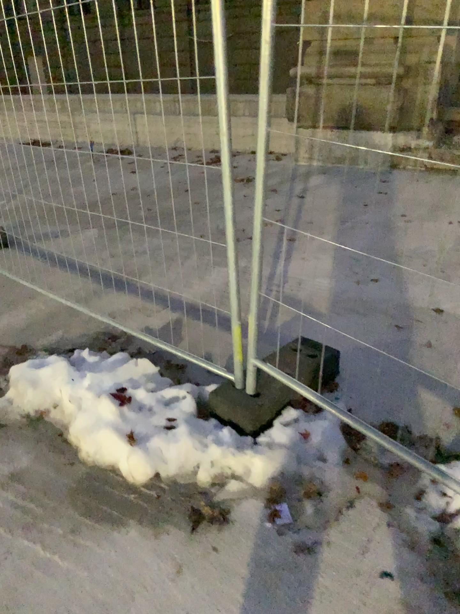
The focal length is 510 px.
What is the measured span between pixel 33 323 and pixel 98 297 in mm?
512

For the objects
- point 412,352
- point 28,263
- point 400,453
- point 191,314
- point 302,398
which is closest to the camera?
point 400,453

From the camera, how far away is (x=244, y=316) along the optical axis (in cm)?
201

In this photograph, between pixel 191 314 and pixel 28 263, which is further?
pixel 28 263

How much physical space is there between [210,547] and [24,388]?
1.26 m

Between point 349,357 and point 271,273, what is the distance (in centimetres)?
125

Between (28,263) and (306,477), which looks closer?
(306,477)

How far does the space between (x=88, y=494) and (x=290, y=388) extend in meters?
0.86

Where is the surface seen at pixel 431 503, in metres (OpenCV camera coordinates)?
(0.68, 0.69, 1.71)

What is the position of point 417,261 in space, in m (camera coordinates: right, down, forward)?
(1.37, -0.28, 3.69)

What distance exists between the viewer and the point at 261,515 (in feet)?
5.64

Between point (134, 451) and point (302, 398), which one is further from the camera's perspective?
point (302, 398)

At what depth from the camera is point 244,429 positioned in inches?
81.2

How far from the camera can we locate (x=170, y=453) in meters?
1.93

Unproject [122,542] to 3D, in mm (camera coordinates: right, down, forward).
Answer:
(-347, 784, 1644)

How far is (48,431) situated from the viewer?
2.19m

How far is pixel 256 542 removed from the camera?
63.7 inches

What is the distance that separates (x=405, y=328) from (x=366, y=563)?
1581mm

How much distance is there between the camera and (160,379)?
7.75 feet

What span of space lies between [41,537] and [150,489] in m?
0.39

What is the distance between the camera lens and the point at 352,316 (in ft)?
9.90

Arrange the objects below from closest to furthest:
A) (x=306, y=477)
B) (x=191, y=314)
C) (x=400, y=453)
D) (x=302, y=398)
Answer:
1. (x=400, y=453)
2. (x=306, y=477)
3. (x=302, y=398)
4. (x=191, y=314)

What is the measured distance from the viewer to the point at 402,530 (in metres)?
1.64
